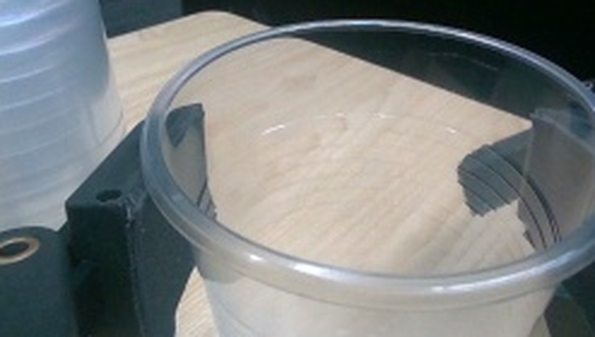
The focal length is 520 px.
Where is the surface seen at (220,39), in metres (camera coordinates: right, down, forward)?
(-0.076, -0.128, 0.513)

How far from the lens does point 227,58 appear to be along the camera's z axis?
0.104 meters

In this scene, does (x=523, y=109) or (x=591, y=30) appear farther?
(x=591, y=30)

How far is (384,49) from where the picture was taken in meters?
0.125

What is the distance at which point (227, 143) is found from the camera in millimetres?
117

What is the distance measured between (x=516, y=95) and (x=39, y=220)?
10.3 centimetres

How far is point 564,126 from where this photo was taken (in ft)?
0.303

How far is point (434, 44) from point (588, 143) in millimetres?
46

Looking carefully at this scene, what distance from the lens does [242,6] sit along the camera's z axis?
1.331 m

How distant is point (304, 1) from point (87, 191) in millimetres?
1087

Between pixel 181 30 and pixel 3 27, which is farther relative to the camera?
pixel 181 30

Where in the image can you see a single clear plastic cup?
(386, 237)

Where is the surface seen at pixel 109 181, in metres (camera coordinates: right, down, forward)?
(-0.028, 0.002, 0.078)

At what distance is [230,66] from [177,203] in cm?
4.3

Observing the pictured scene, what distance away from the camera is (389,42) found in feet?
0.407

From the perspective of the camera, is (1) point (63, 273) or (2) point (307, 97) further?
(2) point (307, 97)

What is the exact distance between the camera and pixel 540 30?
721mm

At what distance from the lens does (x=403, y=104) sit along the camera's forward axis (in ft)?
0.444
